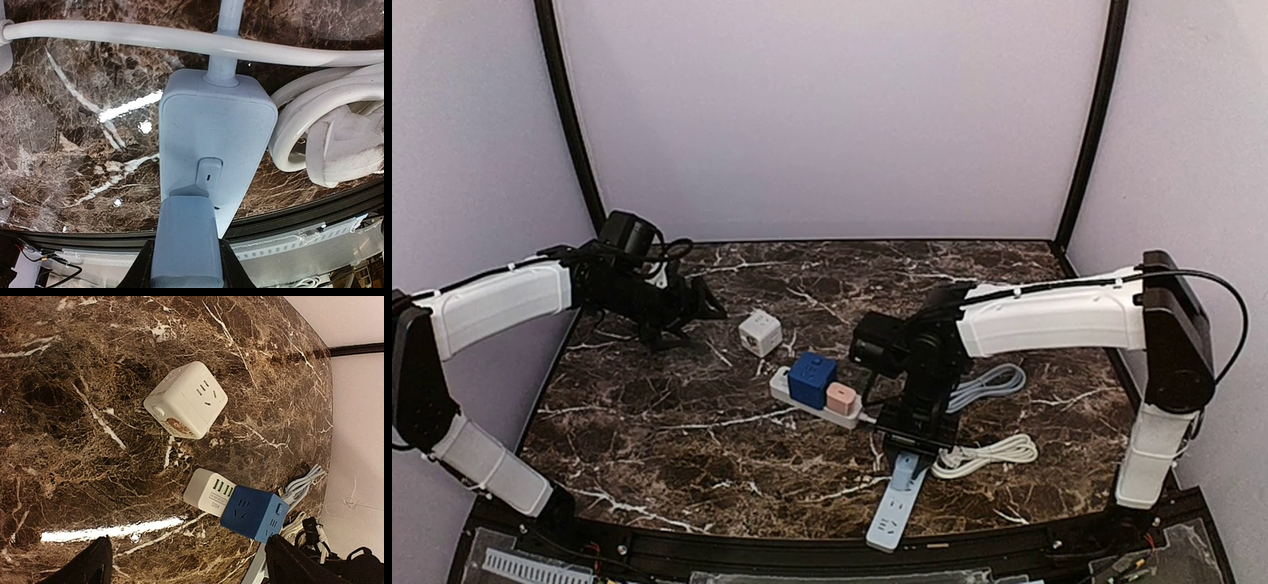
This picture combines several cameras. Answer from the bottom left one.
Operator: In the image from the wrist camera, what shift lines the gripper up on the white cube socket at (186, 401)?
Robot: Move 4 mm left and 46 mm up.
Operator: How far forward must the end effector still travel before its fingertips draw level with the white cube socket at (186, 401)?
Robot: Something like 116 mm.
